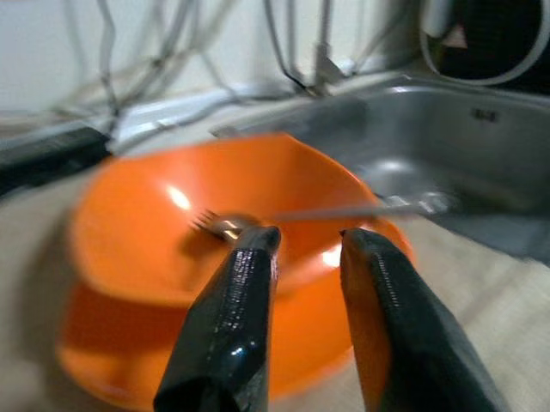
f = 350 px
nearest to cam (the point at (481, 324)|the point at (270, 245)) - The point at (270, 245).
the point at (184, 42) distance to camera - 46.1 centimetres.
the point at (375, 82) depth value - 74.1 centimetres.
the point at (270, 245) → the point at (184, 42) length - 46.1 centimetres.
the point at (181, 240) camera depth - 26.9 centimetres.
